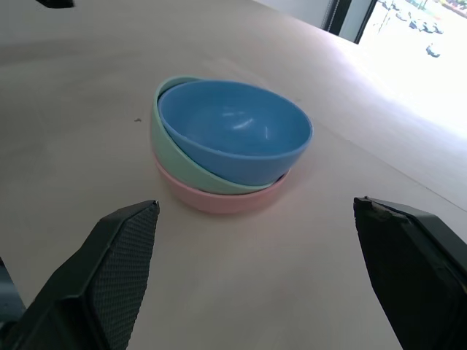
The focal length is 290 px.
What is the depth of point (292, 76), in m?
0.51
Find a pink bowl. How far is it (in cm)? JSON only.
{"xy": [211, 203], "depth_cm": 24.1}
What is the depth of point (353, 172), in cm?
35.0
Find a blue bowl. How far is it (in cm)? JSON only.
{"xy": [241, 130], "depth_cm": 31.4}
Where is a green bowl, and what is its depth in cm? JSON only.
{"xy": [176, 162], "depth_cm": 22.4}
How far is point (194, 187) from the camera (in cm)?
23.2
